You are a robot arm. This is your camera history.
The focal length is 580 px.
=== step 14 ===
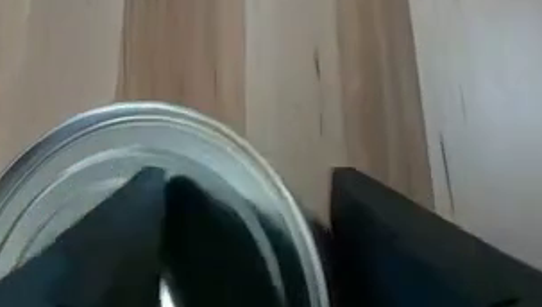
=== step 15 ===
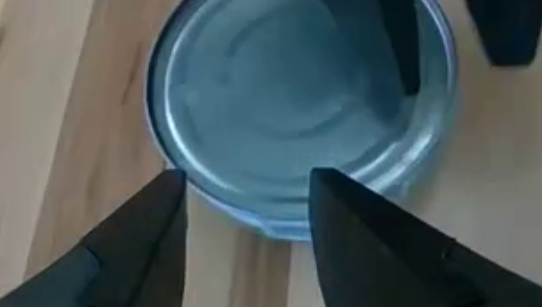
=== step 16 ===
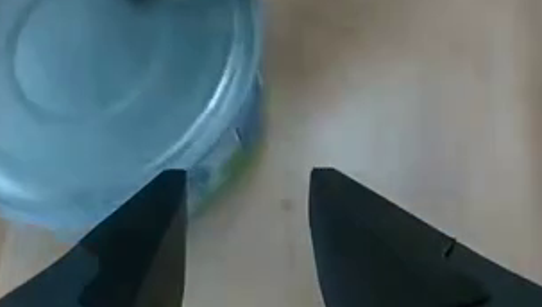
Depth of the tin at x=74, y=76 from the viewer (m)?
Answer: ~0.132 m
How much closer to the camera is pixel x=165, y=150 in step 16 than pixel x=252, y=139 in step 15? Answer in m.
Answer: 0.032 m
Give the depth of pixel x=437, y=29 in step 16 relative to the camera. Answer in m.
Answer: ~0.160 m
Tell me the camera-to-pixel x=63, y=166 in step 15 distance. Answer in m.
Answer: ~0.200 m
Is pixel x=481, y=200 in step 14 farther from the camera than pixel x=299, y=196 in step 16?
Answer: no
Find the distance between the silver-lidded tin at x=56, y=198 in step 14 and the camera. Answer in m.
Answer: ~0.113 m
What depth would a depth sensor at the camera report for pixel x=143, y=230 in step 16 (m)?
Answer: ~0.077 m
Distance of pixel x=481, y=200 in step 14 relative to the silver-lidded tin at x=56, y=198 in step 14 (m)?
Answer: ~0.080 m
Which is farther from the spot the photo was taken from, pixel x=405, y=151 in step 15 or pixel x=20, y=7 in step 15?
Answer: pixel x=20, y=7 in step 15
